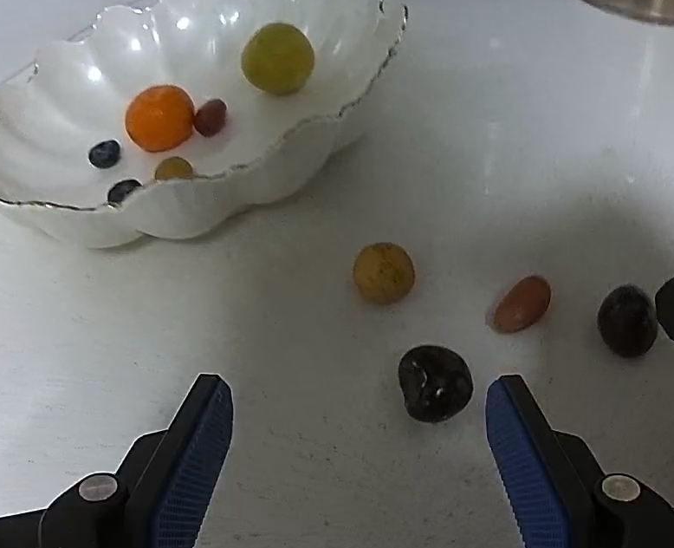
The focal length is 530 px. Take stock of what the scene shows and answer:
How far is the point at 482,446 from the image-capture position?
0.19 m

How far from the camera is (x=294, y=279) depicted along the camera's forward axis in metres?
0.25

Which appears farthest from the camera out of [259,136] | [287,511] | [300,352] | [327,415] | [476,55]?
[476,55]

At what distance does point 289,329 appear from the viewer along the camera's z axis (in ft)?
0.77

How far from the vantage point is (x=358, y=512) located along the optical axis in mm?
179

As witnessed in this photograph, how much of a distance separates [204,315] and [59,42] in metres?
0.27

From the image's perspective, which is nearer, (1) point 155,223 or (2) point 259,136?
(1) point 155,223

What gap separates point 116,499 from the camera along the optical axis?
7.4 centimetres

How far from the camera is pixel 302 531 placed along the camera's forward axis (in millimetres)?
177

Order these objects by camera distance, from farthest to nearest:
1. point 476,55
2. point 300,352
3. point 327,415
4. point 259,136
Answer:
point 476,55, point 259,136, point 300,352, point 327,415

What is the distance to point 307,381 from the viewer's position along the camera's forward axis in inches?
8.56

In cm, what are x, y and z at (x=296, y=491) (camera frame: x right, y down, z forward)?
(-1.5, 8.1, 18.7)

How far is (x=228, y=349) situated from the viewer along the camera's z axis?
23.3cm

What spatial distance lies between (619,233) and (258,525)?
0.703ft

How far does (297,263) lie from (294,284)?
0.01m

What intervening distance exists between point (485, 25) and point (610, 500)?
16.73 inches

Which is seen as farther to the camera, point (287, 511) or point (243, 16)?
point (243, 16)

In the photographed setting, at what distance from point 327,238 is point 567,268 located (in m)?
0.12

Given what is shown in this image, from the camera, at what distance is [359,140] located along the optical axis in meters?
0.32

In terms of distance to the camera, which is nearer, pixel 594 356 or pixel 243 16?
pixel 594 356

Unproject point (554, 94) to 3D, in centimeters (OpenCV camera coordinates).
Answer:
(14.8, -12.2, 32.8)

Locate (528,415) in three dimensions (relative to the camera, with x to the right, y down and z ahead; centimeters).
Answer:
(3.7, 2.8, 9.8)

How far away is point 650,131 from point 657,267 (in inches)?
4.68
